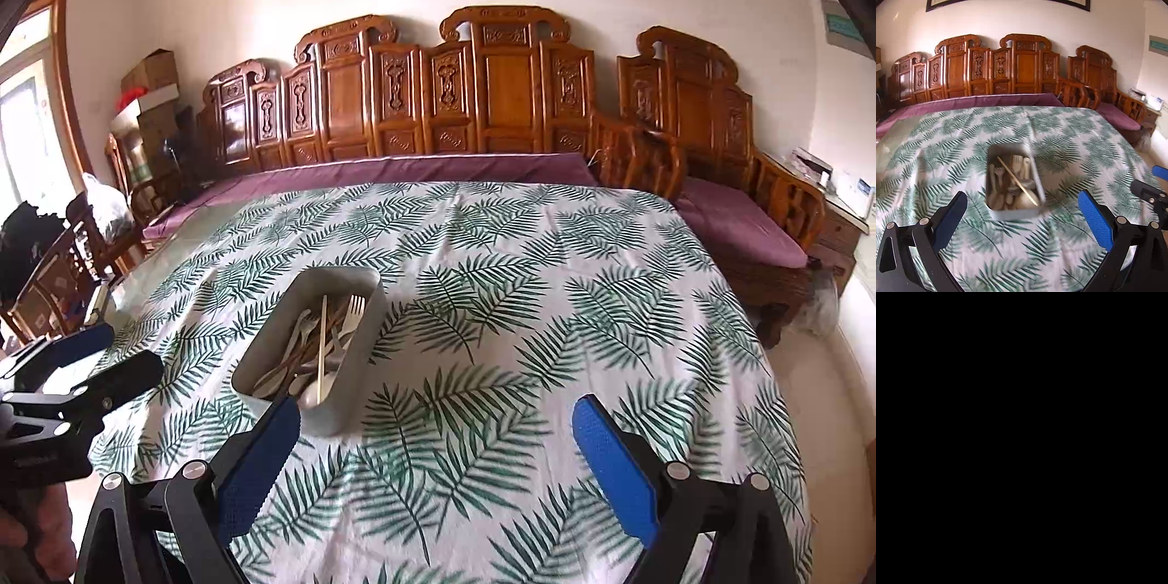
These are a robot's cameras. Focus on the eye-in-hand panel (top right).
The camera sees the grey rectangular tray at (1041,191) at a depth of 28.1 cm.
Measured point to point, the grey rectangular tray at (1041,191) and the spot at (1048,132) are 31.8 cm apart.
In the real scene, the wooden chopstick at (1017,180) and the spot at (1069,179) are separated by 14.9 cm, point to point.
Along the camera's viewing axis, the spot at (1134,137) is 104.8 cm out.
The offset in depth of the spot at (1048,132) relative to the wooden chopstick at (1017,180) is 21.2 cm.
Checking the spot at (1005,83) against the spot at (1026,153), the one with less depth is the spot at (1026,153).
In this photo, of the spot at (943,72) and the spot at (1069,179), the one closer to the camera is the spot at (1069,179).
From where the picture was taken, the spot at (1128,111) is about 117.2 cm away.
